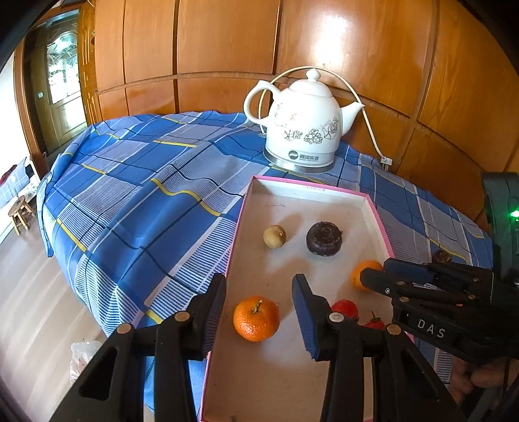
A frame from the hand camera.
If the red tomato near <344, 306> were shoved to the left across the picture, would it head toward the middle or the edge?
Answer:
the middle
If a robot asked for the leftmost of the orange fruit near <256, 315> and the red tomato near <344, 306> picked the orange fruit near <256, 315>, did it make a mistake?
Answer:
no
